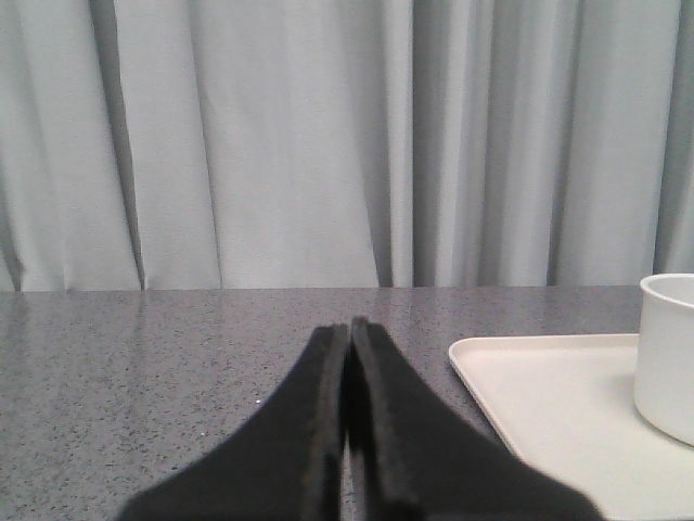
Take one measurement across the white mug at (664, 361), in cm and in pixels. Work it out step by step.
True size ≈ 10.4 cm
Edge pixels: (664, 274), (664, 431)
Size in pixels = 431 - 274 = 157 px
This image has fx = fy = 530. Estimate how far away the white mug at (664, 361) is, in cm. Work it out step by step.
Distance = focal length × true size / size in pixels = 530 × 10.4 / 157 = 35.1 cm
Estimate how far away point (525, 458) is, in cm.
30.2
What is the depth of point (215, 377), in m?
0.409
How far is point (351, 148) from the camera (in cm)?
62.2
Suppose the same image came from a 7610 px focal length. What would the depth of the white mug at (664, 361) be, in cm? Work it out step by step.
Distance = focal length × true size / size in pixels = 7610 × 10.4 / 157 = 504.1 cm
